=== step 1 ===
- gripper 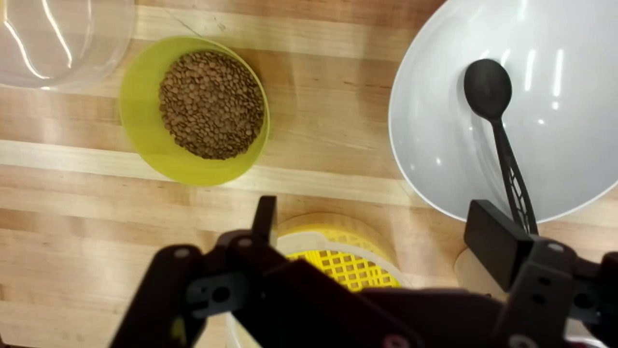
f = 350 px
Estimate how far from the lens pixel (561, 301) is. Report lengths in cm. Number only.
8.5
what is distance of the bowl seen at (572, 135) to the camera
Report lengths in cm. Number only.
27.5
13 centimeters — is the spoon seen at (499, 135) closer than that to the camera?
No.
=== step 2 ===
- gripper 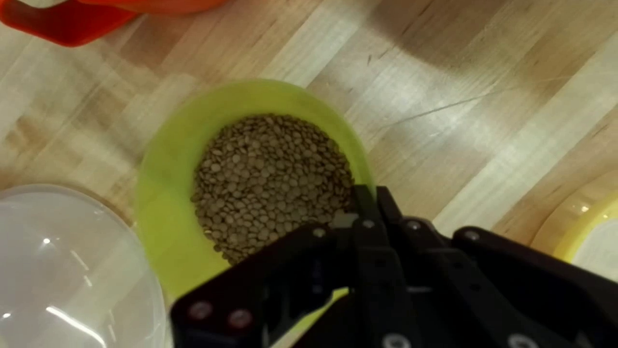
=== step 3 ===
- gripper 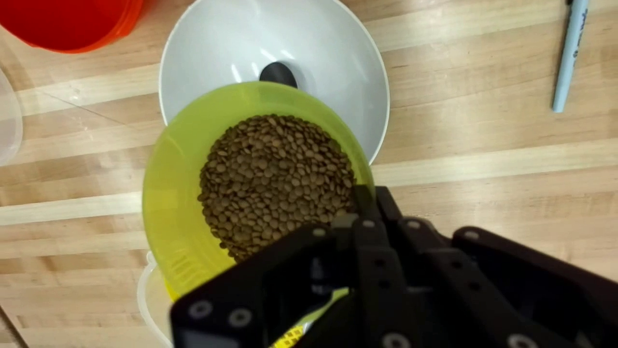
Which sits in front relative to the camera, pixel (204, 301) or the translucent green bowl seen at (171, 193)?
pixel (204, 301)
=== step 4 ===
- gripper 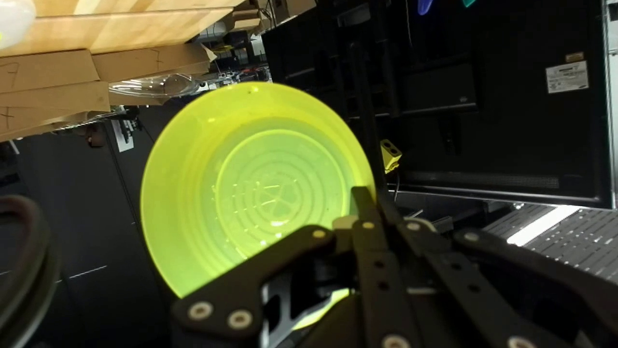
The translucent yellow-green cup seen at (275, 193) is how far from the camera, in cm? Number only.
20.3
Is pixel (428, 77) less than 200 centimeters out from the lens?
Yes.
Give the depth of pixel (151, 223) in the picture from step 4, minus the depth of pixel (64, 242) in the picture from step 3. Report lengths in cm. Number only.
-27.6
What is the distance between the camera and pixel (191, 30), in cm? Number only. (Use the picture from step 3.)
25.6
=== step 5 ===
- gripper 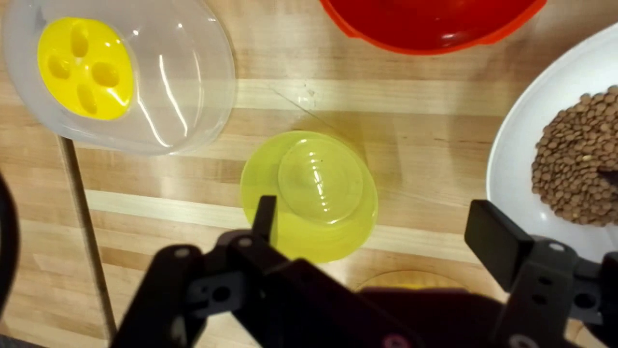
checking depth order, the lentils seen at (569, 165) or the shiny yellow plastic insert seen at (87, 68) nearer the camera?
lentils
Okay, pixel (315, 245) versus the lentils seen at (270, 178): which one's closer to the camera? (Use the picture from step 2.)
pixel (315, 245)
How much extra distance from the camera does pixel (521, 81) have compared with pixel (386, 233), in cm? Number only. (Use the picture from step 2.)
6.9
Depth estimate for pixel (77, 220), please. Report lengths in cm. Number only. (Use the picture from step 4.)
507.4
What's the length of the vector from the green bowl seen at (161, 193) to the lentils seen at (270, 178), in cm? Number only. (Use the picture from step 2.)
5.9
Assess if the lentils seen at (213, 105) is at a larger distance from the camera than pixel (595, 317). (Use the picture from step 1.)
Yes.
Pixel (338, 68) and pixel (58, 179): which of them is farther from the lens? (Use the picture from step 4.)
pixel (58, 179)
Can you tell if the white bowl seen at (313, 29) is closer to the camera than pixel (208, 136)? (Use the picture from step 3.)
No.
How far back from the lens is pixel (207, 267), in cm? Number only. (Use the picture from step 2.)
20.2
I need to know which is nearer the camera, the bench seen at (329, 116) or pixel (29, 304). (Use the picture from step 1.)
bench seen at (329, 116)
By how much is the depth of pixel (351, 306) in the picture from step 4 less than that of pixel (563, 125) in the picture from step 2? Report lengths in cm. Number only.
10.3
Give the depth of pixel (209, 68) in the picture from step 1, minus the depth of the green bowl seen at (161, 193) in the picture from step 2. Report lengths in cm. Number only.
10.4
